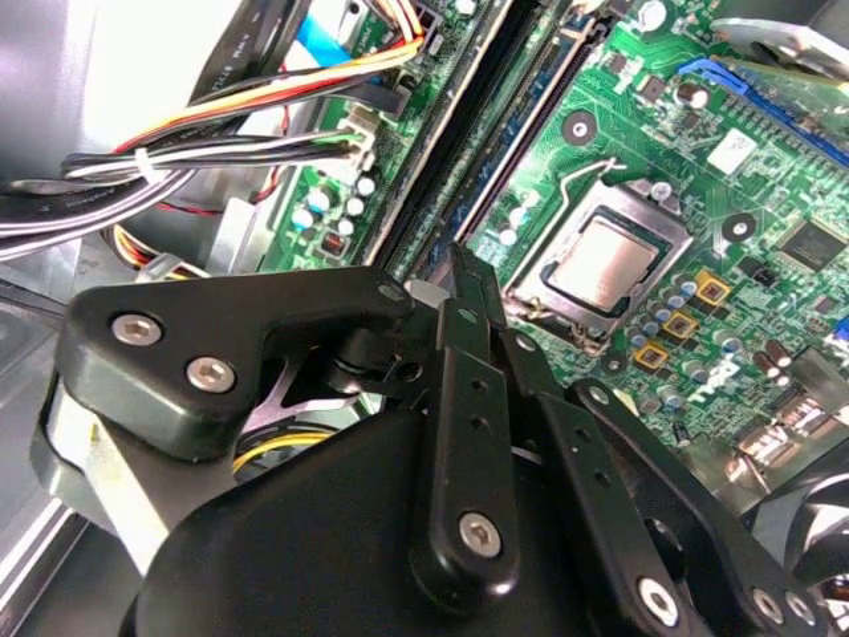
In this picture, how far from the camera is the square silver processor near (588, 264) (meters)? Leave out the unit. 0.204
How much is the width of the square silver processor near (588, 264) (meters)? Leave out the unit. 0.057
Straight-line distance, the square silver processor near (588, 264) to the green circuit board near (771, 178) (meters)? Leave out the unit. 0.071
